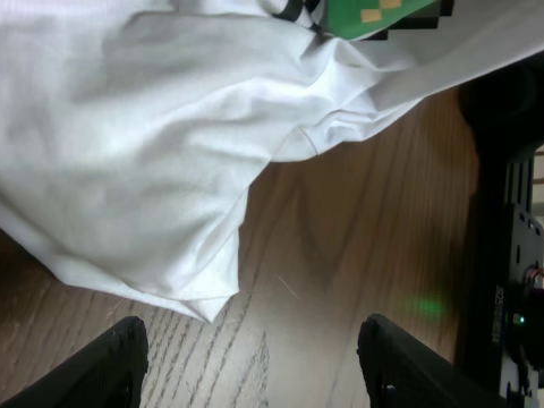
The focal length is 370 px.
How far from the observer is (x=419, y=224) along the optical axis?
0.289m

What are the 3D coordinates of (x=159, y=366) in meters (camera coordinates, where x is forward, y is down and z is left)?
(0.157, 0.070, 0.049)

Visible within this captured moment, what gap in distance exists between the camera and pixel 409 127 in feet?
0.959

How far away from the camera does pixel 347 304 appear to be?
231 mm

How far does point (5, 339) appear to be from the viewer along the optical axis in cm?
12.4

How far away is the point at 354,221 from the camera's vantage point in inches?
9.54

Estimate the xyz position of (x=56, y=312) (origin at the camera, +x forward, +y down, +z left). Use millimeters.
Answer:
(135, 41, 82)

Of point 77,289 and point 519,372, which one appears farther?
point 519,372

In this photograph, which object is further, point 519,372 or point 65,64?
point 519,372

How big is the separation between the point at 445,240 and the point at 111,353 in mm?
296

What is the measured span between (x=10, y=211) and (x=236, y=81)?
0.349 ft

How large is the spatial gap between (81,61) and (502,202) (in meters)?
0.348

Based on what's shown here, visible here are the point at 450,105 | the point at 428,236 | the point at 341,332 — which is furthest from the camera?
the point at 450,105

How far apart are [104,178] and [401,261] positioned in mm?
213

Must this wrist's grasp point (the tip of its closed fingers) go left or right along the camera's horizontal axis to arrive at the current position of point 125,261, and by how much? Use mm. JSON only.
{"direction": "left", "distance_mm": 50}

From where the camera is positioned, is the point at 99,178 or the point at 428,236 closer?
the point at 99,178

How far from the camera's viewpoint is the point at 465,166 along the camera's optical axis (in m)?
0.342

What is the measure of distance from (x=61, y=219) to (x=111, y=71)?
0.060 metres

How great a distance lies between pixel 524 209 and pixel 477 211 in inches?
1.43

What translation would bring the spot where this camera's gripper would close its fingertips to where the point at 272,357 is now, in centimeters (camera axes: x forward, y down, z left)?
(9.8, 4.7, -0.6)

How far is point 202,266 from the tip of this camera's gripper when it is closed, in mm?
56

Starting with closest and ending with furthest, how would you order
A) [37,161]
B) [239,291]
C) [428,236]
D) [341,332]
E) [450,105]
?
[37,161], [239,291], [341,332], [428,236], [450,105]

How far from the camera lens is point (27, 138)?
4.79 inches

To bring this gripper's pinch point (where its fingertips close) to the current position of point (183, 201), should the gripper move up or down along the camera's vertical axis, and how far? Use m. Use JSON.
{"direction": "up", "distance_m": 0.035}

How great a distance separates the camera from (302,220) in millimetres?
215

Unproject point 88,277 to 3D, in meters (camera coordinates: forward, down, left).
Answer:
(0.138, 0.028, 0.071)

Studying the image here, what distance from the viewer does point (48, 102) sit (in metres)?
0.125
